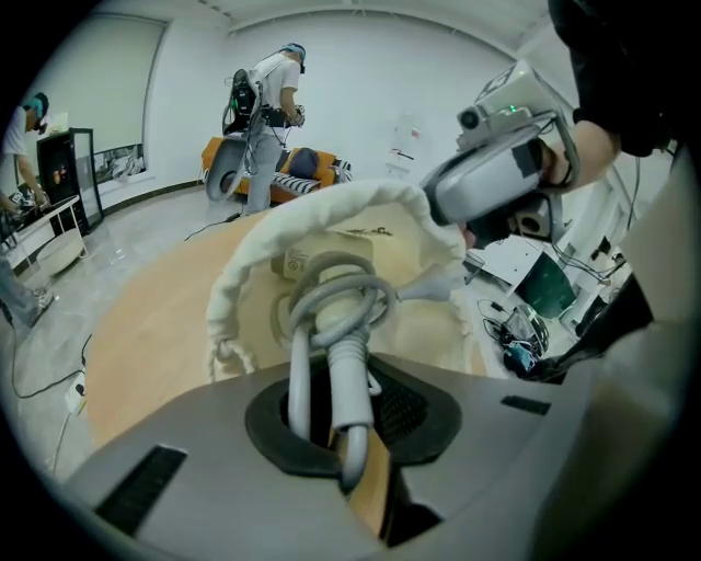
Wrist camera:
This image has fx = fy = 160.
* **line length point (211, 214) to point (352, 165) (centimetres):** 152
* **measured depth of point (352, 165) (centimetres):** 164
* **measured depth of point (416, 145) (centimetres):** 121
* **estimated depth of point (211, 214) (centimetres):** 123
* **point (467, 197) depth from viewpoint (centimetres):** 7
* **point (367, 158) depth value (centimetres):** 155
